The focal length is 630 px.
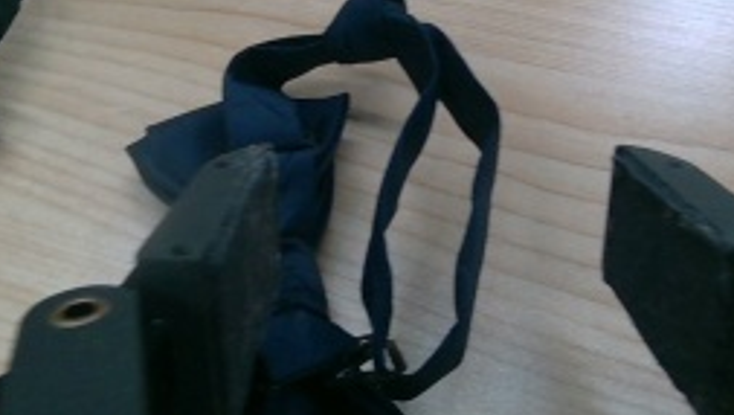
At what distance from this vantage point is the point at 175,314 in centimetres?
7.2

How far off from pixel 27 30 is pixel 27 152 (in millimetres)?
53

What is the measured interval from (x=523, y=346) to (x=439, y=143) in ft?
0.179

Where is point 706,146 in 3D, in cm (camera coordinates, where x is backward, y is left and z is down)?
(-15.0, -8.3, -1.5)

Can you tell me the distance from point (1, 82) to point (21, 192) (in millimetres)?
45

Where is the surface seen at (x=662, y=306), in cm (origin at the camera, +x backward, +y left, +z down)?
(-8.0, -3.8, 1.3)

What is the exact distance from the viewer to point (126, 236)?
0.152m

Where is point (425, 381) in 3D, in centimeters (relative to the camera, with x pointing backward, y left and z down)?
(-11.8, -1.1, 3.2)

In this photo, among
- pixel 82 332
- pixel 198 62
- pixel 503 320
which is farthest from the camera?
pixel 198 62

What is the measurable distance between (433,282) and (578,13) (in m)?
0.098

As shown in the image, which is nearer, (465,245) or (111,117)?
(465,245)

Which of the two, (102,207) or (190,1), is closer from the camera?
(102,207)

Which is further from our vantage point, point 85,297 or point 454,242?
point 454,242

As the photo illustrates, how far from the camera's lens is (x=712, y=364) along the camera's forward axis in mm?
71

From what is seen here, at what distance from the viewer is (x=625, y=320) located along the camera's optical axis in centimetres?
12.8

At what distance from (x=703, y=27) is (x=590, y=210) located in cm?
7.4

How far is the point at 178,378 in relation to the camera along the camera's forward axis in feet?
0.242

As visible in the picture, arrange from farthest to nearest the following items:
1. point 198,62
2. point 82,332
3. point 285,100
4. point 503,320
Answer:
point 198,62 > point 285,100 > point 503,320 > point 82,332

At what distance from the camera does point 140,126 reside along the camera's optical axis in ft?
0.561

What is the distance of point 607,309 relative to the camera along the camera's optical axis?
13.0 cm

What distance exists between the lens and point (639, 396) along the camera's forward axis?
120mm

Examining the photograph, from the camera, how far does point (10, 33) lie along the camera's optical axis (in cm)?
19.9

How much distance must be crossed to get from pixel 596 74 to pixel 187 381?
0.136m
